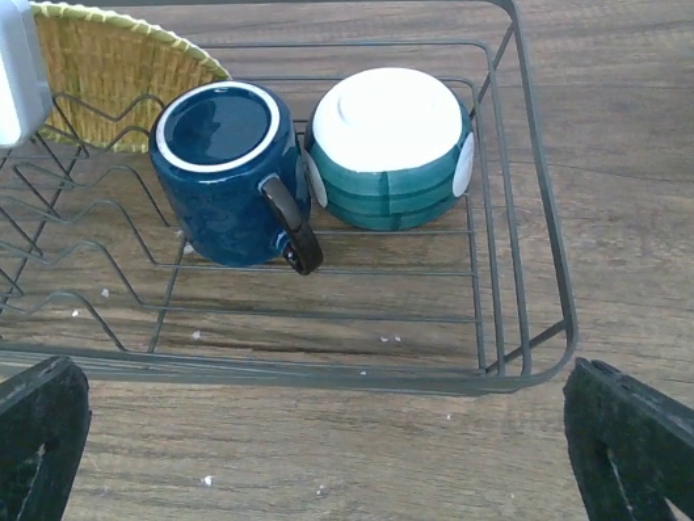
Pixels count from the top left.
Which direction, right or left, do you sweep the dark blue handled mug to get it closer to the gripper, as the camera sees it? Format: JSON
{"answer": "right"}

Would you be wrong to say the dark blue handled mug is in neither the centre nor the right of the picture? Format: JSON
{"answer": "no"}

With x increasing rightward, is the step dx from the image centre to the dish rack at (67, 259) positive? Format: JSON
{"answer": "no"}

